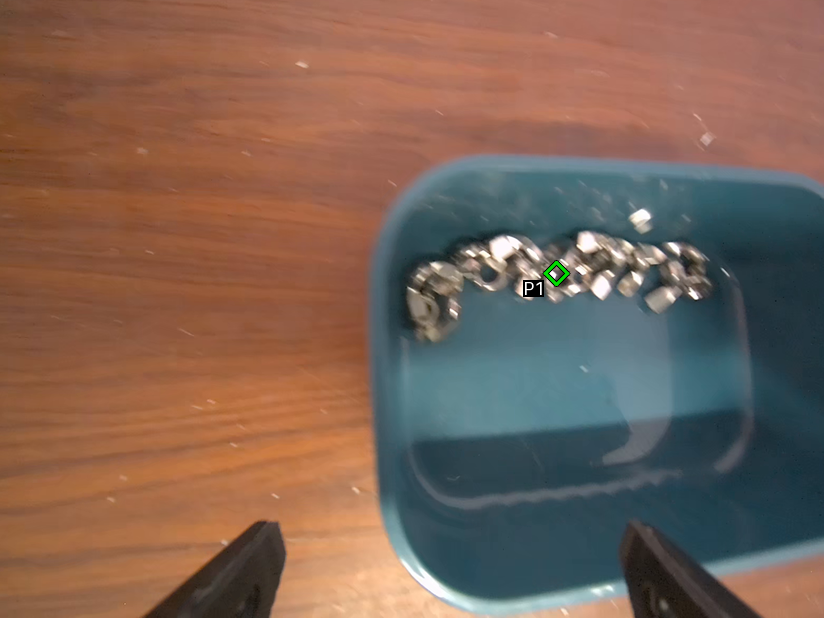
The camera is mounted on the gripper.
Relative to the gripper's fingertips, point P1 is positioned 6 cm to the right, 2 cm up and 13 cm forward.
